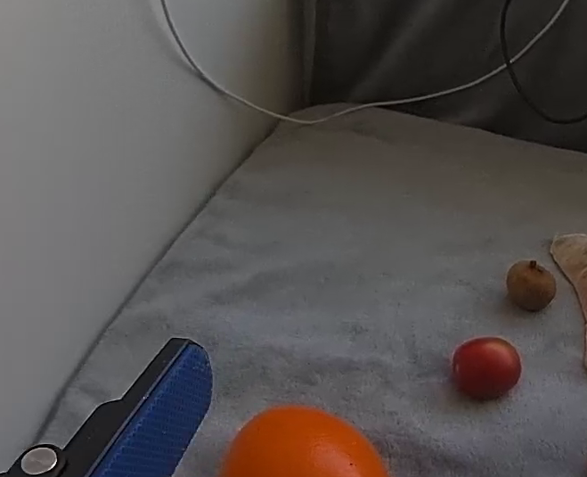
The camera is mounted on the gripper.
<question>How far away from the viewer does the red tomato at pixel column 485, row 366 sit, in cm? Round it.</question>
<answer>24 cm</answer>
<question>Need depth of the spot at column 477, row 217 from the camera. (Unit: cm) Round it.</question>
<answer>36 cm</answer>
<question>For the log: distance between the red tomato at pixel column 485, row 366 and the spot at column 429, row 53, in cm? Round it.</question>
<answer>30 cm</answer>
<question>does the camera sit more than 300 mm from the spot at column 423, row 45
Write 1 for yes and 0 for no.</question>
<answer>1</answer>
